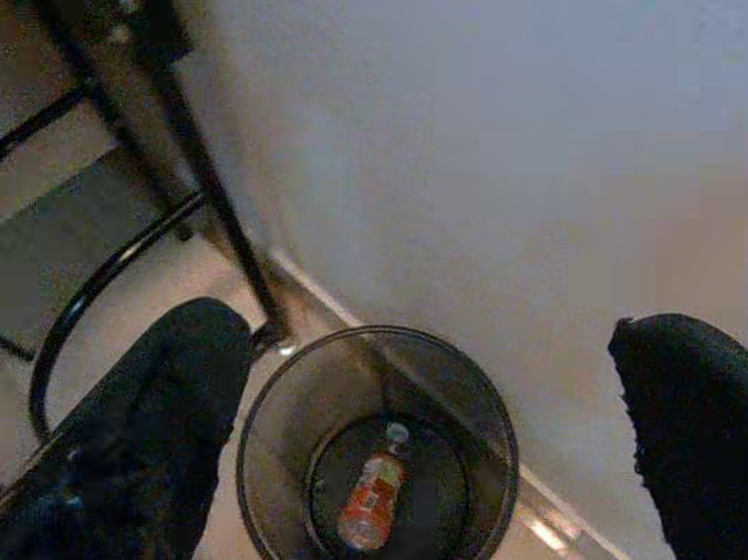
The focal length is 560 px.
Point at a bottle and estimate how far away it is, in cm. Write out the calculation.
Position in the image: (368, 515)
Endpoints: (356, 549), (398, 424)
Size in the image = √((398 - 356)² + (549 - 424)²) = 132 px
Physical size ≈ 15.6 cm
Distance = focal length × physical size / size in the image = 560 × 15.6 / 132 = 66.2 cm
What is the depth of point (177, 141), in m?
0.465
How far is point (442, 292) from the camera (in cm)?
46.2
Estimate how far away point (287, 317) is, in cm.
81.6
